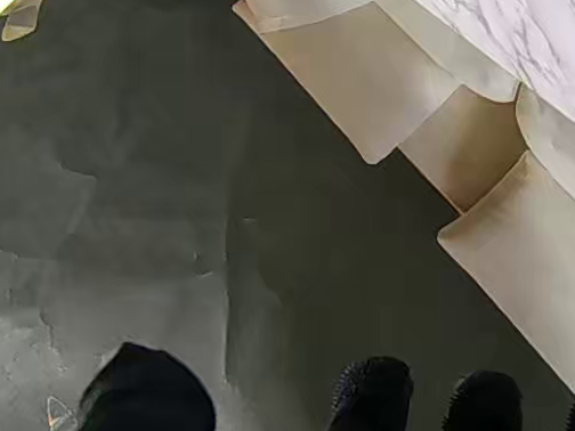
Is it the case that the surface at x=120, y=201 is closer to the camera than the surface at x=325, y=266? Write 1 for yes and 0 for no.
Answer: 0
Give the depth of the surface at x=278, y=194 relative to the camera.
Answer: About 79.5 cm
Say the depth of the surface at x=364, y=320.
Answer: About 69.3 cm
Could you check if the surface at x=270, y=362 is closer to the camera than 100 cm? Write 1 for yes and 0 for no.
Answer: 1
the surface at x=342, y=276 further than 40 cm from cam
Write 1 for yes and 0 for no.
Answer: 1
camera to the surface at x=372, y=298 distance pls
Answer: About 70.1 cm
